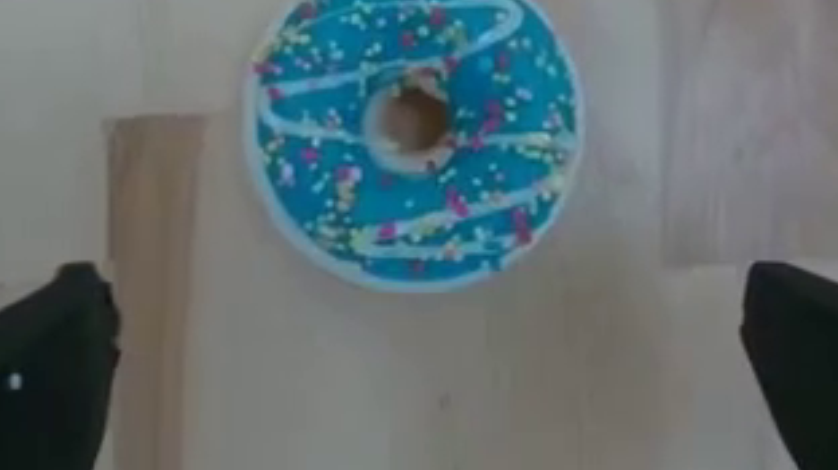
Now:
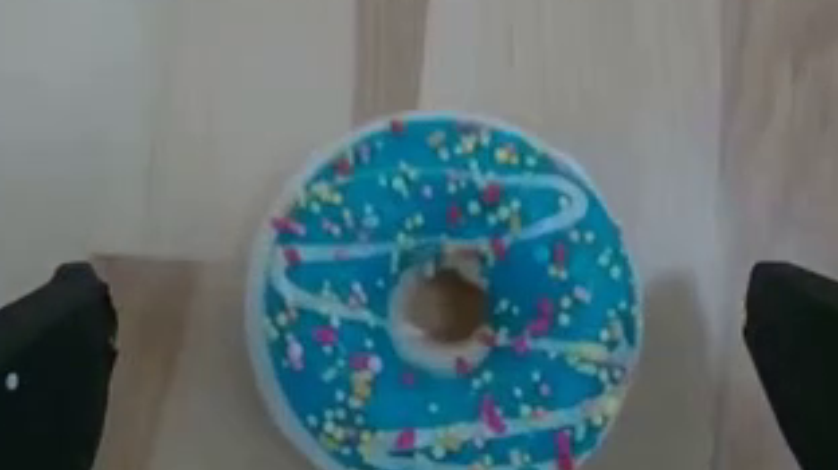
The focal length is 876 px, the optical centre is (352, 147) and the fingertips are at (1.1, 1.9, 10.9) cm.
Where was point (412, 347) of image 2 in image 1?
[388, 157]
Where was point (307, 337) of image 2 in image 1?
[295, 158]
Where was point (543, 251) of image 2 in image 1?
[487, 61]
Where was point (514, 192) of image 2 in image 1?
[455, 13]
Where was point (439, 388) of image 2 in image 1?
[412, 187]
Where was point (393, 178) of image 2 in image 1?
[351, 15]
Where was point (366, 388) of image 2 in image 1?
[350, 193]
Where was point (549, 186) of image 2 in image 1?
[486, 4]
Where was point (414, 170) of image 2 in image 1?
[369, 6]
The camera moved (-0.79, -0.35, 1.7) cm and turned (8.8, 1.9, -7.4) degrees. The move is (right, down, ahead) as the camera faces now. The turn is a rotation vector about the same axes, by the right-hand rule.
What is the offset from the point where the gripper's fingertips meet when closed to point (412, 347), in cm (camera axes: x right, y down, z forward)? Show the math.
In image 1: (388, 157)
Lens distortion: small
Corrected for the turn = (388, 157) rotated by (-8.8, -1.9, 7.4) degrees = (349, 295)
Shift in x = 349 - 412 = -63 px
Pixels from centre = 349 - 352 = -3 px
Depth = (focal length * move right - pixels from centre * move ahead) / shift = (876 * (-0.79) - (-3) * 1.7) / (-63) = (-692.04 - (-5.1)) / (-63) = -686.94 / (-63) = 10.9 cm
Right of the camera = (x - centre x) * depth / focal length = (412 - 352) * 10.9 / 876 = 0.7 cm
Down from the camera = (y - centre y) * depth / focal length = (347 - 147) * 10.9 / 876 = 2.5 cm
Offset = (right, down, depth) - fingertips = (0.7, 2.5, 10.9) - (1.1, 1.9, 10.9) = (-0.4, 0.6, 0.0) cm
Between the fingers? yes
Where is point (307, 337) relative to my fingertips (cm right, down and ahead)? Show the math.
In image 1: (295, 158)
Lens distortion: small
Corrected for the turn = (295, 158) rotated by (-8.8, -1.9, 7.4) degrees = (255, 284)
Shift in y = 284 - 337 = -53 px
Pixels from centre = 284 - 147 = 137 px
Depth = (focal length * move down - pixels from centre * move ahead) / shift = (876 * (-0.35) - 137 * 1.7) / (-53) = (-306.6 - 232.9) / (-53) = -539.5 / (-53) = 10.2 cm
Right of the camera = (x - centre x) * depth / focal length = (307 - 352) * 10.2 / 876 = -0.5 cm
Down from the camera = (y - centre y) * depth / focal length = (337 - 147) * 10.2 / 876 = 2.2 cm
Offset = (right, down, depth) - fingertips = (-0.5, 2.2, 10.2) - (1.1, 1.9, 10.9) = (-1.6, 0.3, -0.7) cm
Between the fingers? yes
